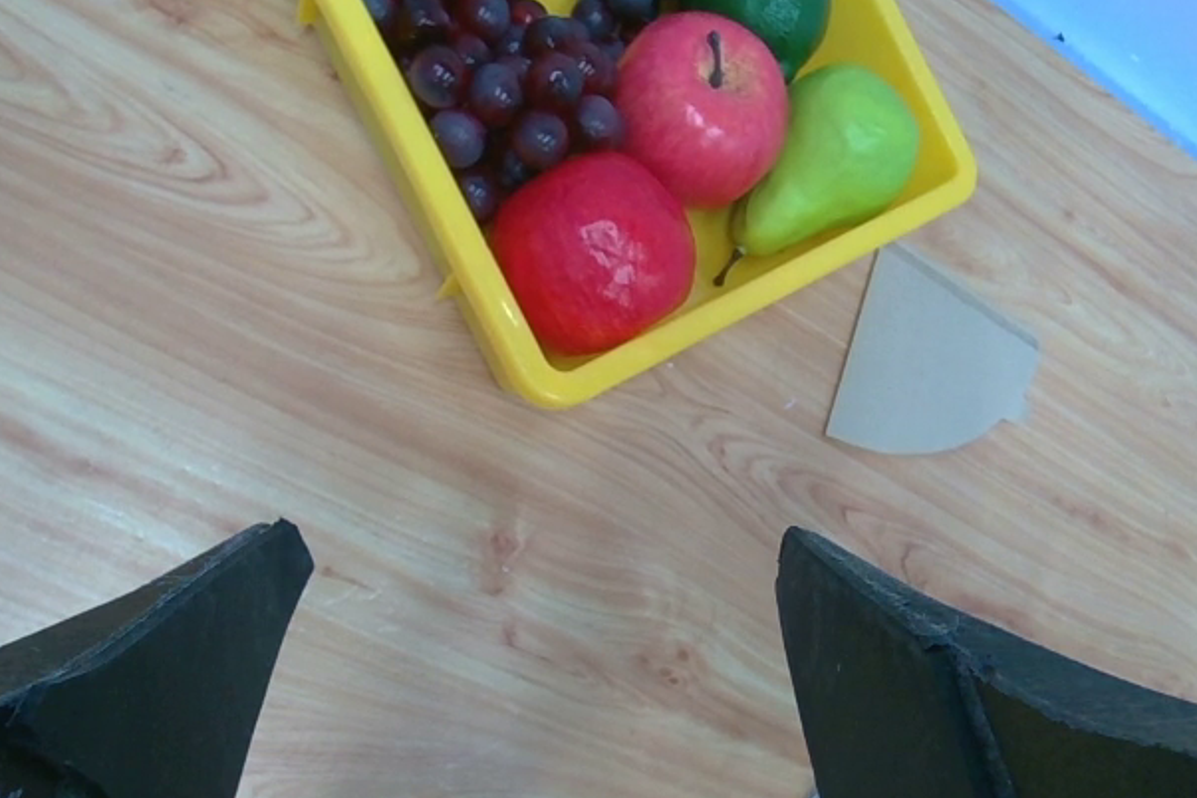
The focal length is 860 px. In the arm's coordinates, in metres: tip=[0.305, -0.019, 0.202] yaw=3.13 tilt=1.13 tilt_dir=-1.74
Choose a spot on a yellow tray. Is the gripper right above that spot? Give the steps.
Yellow tray: pixel (870, 38)
Where the gripper would land: (366, 587)
Offset right in the image ~ 0.205 m
Offset up in the image ~ 0.248 m
Image right, in the arm's axes = (cos(yaw), sin(yaw)) = (cos(3.13), sin(3.13)) = (-1.000, 0.012)
Image up, in the arm's axes = (-sin(yaw), cos(yaw)) = (-0.012, -1.000)
Move = offset right * image right + offset up * image up = 0.205 * (-1.000, 0.012) + 0.248 * (-0.012, -1.000) = (-0.208, -0.246) m
Target = tip + move = (0.305, -0.019) + (-0.208, -0.246) = (0.097, -0.265) m
Distance to move = sqrt((-0.208)**2 + (-0.246)**2) = 0.322 m
Lined up (within 0.02 m)? 0.322 >= 0.02, so no
